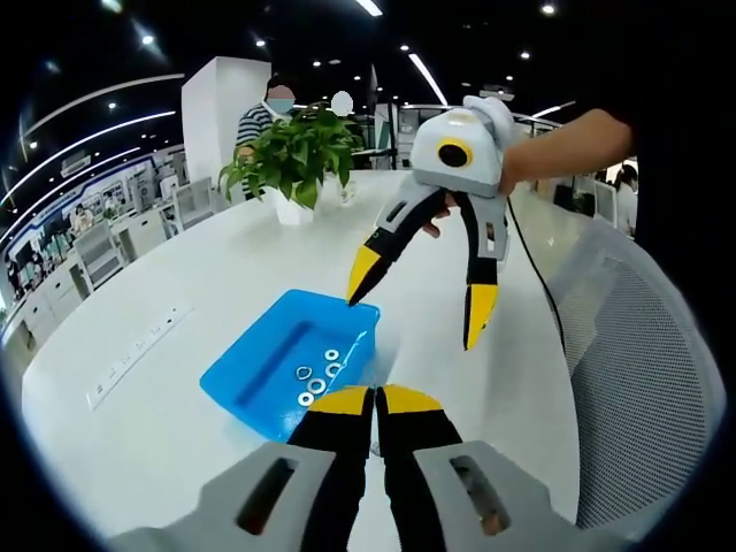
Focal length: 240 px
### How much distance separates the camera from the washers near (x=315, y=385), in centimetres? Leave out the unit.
22.7

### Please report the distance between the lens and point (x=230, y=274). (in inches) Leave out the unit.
17.5

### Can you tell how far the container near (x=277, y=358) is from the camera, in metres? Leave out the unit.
0.258

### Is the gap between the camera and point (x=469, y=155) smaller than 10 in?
Yes

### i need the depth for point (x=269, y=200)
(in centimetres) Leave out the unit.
102.2

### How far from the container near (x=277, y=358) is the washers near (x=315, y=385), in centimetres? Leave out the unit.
6.3

